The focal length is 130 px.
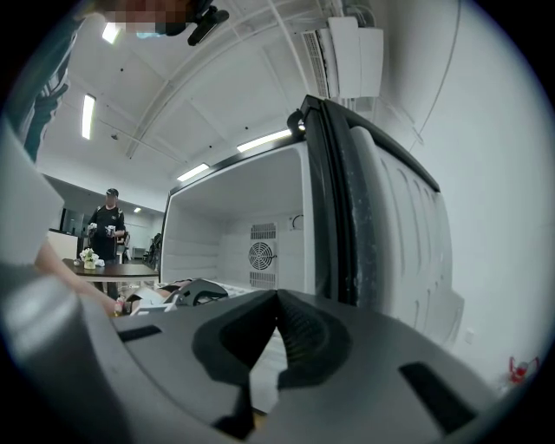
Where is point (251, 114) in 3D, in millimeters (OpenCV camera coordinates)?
(-506, -2013, 1981)

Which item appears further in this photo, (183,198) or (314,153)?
(183,198)

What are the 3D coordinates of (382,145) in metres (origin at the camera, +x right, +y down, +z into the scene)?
(0.137, -0.102, 0.130)

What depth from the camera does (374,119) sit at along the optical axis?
156.5 centimetres

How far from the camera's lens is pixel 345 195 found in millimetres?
83

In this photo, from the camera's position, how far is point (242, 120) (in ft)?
6.87

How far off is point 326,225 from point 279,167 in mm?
146

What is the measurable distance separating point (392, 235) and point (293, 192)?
0.681ft

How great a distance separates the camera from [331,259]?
0.261ft

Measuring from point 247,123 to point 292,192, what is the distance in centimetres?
276.3

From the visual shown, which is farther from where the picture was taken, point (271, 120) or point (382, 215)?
point (271, 120)

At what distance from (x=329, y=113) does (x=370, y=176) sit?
7.3 centimetres

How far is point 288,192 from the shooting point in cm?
27.0

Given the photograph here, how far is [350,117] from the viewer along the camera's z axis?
106 mm

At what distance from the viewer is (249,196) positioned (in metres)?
0.29

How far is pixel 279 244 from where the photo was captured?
366 millimetres

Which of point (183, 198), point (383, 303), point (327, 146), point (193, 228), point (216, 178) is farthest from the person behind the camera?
point (193, 228)

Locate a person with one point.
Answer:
[107, 227]
